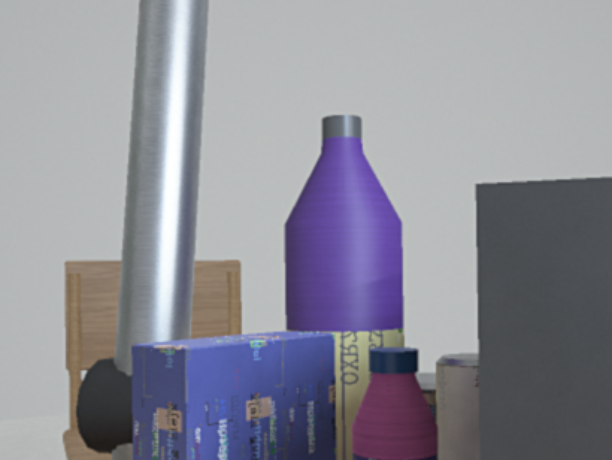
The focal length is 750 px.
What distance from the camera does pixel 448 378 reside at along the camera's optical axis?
52.3cm

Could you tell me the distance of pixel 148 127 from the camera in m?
0.526

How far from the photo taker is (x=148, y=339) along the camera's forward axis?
495 millimetres

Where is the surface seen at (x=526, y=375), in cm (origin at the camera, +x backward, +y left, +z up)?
(-23.0, -6.8, -4.5)

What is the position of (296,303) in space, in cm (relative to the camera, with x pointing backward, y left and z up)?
(-53.3, 0.7, -5.3)

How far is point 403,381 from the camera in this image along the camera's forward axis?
0.431 meters

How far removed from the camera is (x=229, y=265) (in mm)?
1886

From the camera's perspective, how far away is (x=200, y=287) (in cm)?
185.8

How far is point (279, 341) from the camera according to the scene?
36.0 centimetres

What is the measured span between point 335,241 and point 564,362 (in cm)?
30.0

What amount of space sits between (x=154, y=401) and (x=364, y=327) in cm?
21.6

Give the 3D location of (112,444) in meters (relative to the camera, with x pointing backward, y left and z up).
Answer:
(-0.491, 0.128, -0.141)

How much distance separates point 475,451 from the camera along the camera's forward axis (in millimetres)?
510

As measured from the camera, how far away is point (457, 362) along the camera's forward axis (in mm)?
521
